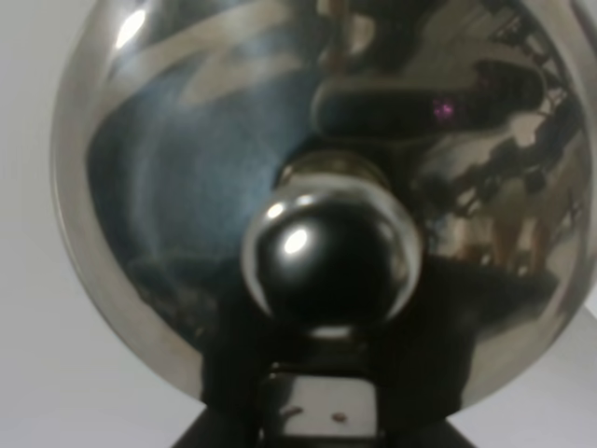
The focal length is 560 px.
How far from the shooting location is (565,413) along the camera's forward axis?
14.11 inches
